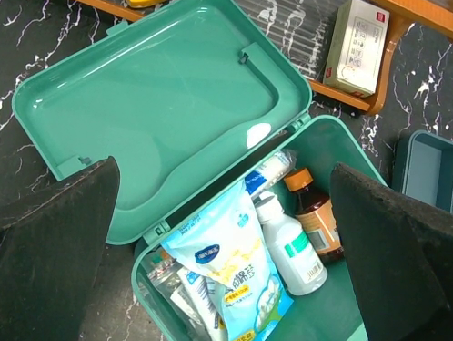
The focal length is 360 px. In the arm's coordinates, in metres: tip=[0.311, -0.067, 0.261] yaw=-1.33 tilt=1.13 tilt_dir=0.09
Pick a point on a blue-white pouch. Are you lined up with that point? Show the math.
Blue-white pouch: pixel (219, 243)
Spot straight below the gripper: (173, 188)
Gap right in the image ≈ 0.044 m
Gap up in the image ≈ -0.043 m
Image right, in the arm's axes = (cos(yaw), sin(yaw)) = (cos(-1.33), sin(-1.33)) = (0.238, -0.971)
Image up, in the arm's axes = (-sin(yaw), cos(yaw)) = (0.971, 0.238)
Move = gap right * image right + gap up * image up = 0.044 * (0.238, -0.971) + (-0.043) * (0.971, 0.238) = (-0.031, -0.053) m
Target = tip + move = (0.311, -0.067) + (-0.031, -0.053) = (0.280, -0.120) m
Distance to move = sqrt((-0.031)^2 + (-0.053)^2) = 0.061 m
Lined up (within 0.02 m)? 0.061 >= 0.02, so no
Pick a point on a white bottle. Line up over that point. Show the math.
White bottle: pixel (304, 273)
Spot straight below the gripper: (173, 188)
Gap right in the image ≈ 0.143 m
Gap up in the image ≈ -0.077 m
Image right, in the arm's axes = (cos(yaw), sin(yaw)) = (cos(-1.33), sin(-1.33)) = (0.238, -0.971)
Image up, in the arm's axes = (-sin(yaw), cos(yaw)) = (0.971, 0.238)
Move = gap right * image right + gap up * image up = 0.143 * (0.238, -0.971) + (-0.077) * (0.971, 0.238) = (-0.041, -0.157) m
Target = tip + move = (0.311, -0.067) + (-0.041, -0.157) = (0.270, -0.224) m
Distance to move = sqrt((-0.041)^2 + (-0.157)^2) = 0.162 m
Lined up to begin with (within 0.02 m)? 0.162 >= 0.02, so no
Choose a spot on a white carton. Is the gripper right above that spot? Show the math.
White carton: pixel (355, 55)
Spot straight below the gripper: (173, 188)
Gap right in the image ≈ 0.222 m
Gap up in the image ≈ 0.167 m
Image right, in the arm's axes = (cos(yaw), sin(yaw)) = (cos(-1.33), sin(-1.33)) = (0.238, -0.971)
Image up, in the arm's axes = (-sin(yaw), cos(yaw)) = (0.971, 0.238)
Move = gap right * image right + gap up * image up = 0.222 * (0.238, -0.971) + 0.167 * (0.971, 0.238) = (0.215, -0.176) m
Target = tip + move = (0.311, -0.067) + (0.215, -0.176) = (0.526, -0.243) m
Distance to move = sqrt(0.215^2 + (-0.176)^2) = 0.278 m
Lined up (within 0.02 m)? 0.278 >= 0.02, so no
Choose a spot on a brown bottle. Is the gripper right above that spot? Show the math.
Brown bottle: pixel (315, 214)
Spot straight below the gripper: (173, 188)
Gap right in the image ≈ 0.159 m
Gap up in the image ≈ -0.020 m
Image right, in the arm's axes = (cos(yaw), sin(yaw)) = (cos(-1.33), sin(-1.33)) = (0.238, -0.971)
Image up, in the arm's axes = (-sin(yaw), cos(yaw)) = (0.971, 0.238)
Move = gap right * image right + gap up * image up = 0.159 * (0.238, -0.971) + (-0.020) * (0.971, 0.238) = (0.018, -0.159) m
Target = tip + move = (0.311, -0.067) + (0.018, -0.159) = (0.329, -0.226) m
Distance to move = sqrt(0.018^2 + (-0.159)^2) = 0.160 m
Lined up (within 0.02 m)? 0.160 >= 0.02, so no
